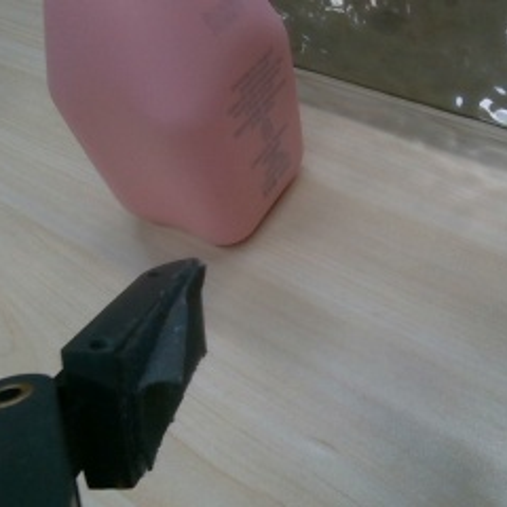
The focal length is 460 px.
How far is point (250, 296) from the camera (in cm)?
17.6
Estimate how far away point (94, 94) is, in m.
0.141
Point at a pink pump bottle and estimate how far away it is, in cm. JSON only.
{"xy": [172, 70], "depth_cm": 13.0}
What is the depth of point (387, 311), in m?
0.168
